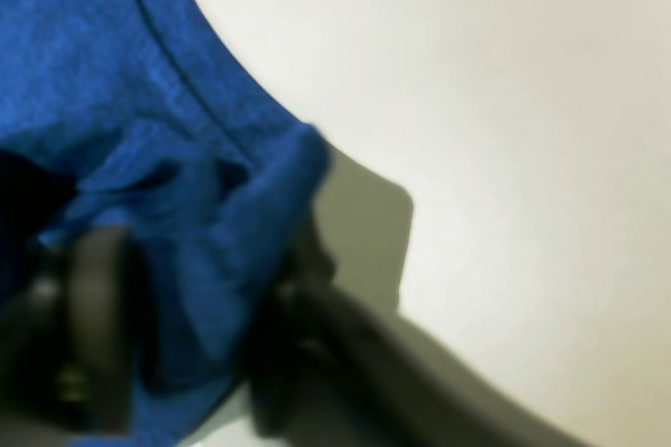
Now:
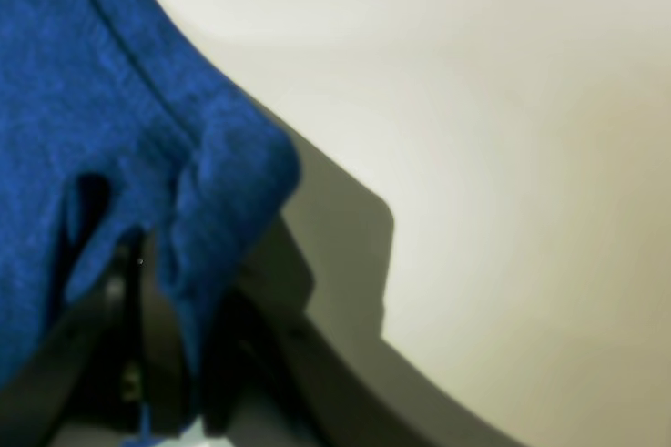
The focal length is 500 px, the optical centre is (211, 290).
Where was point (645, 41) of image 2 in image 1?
out of view
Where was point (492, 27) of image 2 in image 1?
out of view
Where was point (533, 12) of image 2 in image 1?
out of view
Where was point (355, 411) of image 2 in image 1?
on the gripper
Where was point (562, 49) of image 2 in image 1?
out of view
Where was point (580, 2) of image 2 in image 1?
out of view
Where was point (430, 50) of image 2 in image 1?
out of view
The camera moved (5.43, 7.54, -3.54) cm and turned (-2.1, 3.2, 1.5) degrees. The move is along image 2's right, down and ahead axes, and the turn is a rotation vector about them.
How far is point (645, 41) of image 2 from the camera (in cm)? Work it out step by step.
Same point in image 1: out of view, so can't triangulate
Estimated depth ≈ 9.8 cm
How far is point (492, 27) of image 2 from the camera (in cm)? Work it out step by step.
Same point in image 1: out of view, so can't triangulate
Estimated depth ≈ 11.1 cm
